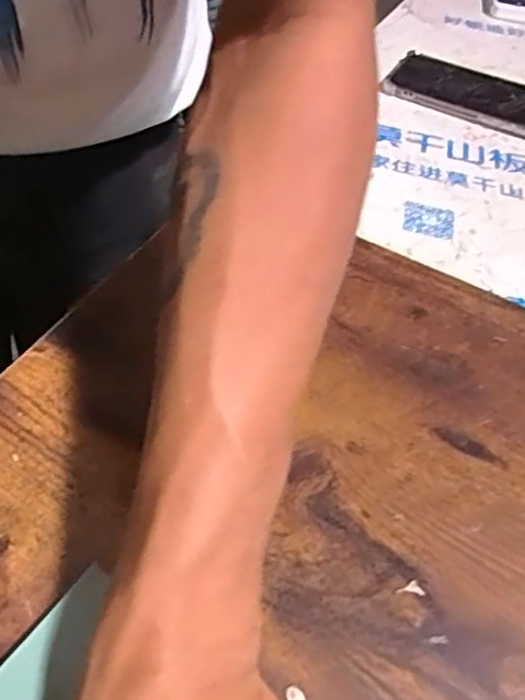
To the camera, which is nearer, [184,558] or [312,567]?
[184,558]

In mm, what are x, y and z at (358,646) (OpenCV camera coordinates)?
(37, 113, 283)

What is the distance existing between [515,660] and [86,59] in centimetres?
32.6

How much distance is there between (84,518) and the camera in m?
0.30

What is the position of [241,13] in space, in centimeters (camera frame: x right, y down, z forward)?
(-0.8, -13.3, 25.3)

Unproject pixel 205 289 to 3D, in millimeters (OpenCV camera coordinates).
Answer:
(-21, -22, 242)

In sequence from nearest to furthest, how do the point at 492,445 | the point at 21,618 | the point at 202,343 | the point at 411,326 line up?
the point at 202,343 < the point at 21,618 < the point at 492,445 < the point at 411,326

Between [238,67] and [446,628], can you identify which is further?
[446,628]

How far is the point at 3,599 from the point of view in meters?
0.28

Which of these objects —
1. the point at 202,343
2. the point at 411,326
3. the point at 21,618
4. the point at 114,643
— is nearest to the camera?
the point at 114,643

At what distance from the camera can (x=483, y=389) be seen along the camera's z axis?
37.1 centimetres

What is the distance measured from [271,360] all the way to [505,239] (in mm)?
277

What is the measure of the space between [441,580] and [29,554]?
0.17 metres

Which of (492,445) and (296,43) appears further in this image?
(492,445)

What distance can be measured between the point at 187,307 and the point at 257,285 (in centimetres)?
2.6

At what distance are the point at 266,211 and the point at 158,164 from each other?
33.3 cm

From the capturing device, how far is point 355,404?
354mm

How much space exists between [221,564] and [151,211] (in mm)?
370

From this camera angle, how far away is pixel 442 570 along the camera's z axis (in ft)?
1.01

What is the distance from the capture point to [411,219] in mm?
463

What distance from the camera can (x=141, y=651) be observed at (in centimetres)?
21.4

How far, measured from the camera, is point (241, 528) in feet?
0.76

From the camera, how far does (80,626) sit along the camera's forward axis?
0.864 feet
